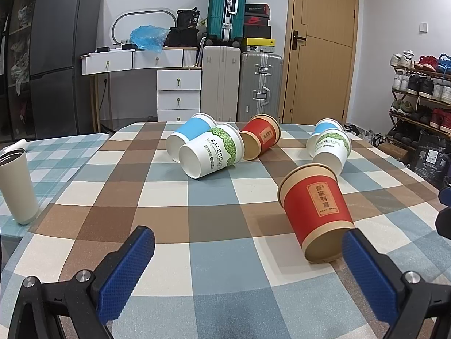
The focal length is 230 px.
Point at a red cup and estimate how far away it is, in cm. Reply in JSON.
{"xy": [317, 213], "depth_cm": 19.2}
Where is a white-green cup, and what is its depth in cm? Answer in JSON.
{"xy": [330, 149], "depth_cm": 34.6}
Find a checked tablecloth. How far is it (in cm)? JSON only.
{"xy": [216, 280], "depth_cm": 17.6}
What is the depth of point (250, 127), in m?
0.42
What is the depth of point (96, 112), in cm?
170.1
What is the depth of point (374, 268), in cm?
7.8
